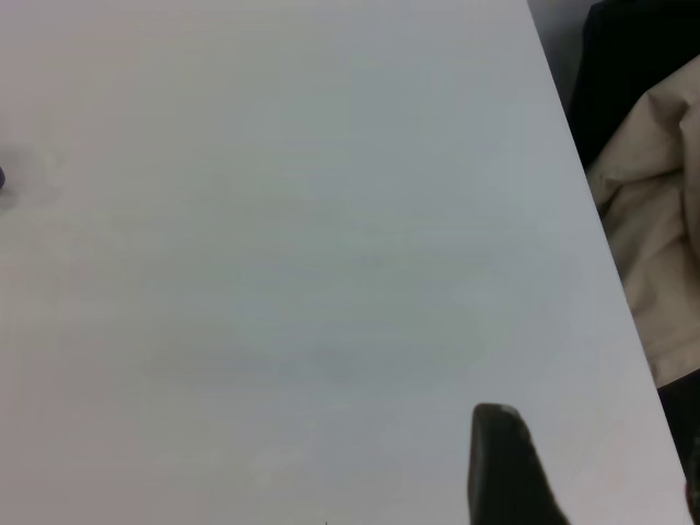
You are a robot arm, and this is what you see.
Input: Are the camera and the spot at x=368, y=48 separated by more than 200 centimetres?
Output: No.
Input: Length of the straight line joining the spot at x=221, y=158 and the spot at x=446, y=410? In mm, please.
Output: ~291 millimetres.
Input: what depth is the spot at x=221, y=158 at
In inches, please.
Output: ~23.1 inches.
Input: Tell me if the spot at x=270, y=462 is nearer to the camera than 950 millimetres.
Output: Yes.
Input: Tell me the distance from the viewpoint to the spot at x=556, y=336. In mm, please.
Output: ~516 millimetres.
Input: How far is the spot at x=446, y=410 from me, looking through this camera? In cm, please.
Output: ~48.2 centimetres.
